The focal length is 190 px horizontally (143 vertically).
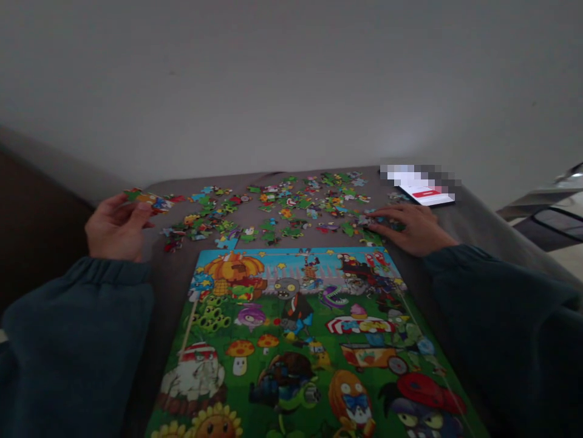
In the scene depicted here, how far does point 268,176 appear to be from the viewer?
46.0 centimetres

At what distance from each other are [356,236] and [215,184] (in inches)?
13.23

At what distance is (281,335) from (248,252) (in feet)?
0.49

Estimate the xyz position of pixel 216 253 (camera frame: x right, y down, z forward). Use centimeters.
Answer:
(-12.3, 7.4, 30.5)

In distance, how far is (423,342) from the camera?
23.4cm

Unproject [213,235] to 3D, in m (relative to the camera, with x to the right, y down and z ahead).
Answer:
(-0.138, 0.039, 0.330)

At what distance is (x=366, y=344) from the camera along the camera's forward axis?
0.751 ft

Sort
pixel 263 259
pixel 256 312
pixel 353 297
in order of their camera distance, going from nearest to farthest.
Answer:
1. pixel 256 312
2. pixel 353 297
3. pixel 263 259

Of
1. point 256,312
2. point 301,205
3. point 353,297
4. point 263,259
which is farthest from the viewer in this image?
point 301,205

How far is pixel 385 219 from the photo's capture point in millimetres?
377

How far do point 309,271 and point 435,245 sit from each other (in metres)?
0.18

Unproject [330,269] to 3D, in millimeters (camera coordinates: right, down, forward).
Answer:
(59, 101, 300)

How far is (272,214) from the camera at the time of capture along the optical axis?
1.232ft

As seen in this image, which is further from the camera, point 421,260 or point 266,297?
point 421,260

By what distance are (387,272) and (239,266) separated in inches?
8.68

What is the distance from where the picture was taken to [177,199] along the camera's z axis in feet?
1.26

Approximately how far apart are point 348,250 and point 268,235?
0.14 meters

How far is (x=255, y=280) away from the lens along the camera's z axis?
0.906ft

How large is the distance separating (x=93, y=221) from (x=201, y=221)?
0.487 ft

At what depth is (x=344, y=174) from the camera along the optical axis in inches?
18.57

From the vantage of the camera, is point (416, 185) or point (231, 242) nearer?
point (231, 242)

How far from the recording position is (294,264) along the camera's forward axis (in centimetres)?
30.2
